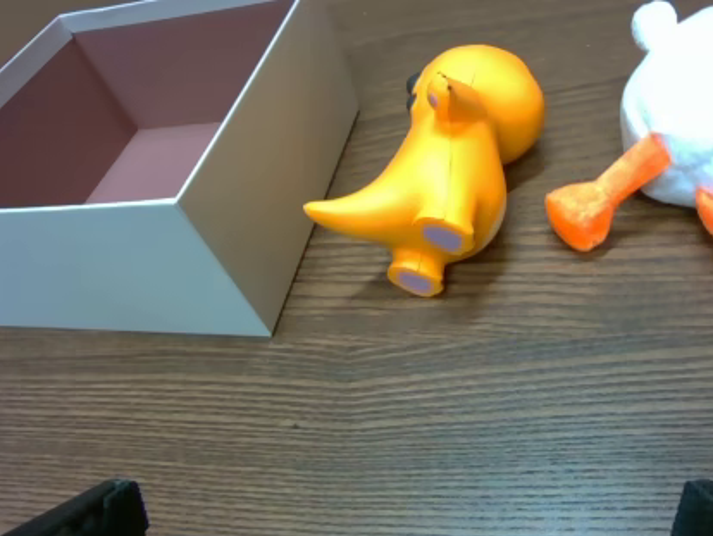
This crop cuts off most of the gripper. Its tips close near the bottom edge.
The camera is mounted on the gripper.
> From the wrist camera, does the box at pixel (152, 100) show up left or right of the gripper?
left
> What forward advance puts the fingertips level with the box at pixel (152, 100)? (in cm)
36
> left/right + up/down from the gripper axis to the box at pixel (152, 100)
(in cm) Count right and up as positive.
[-18, 4]
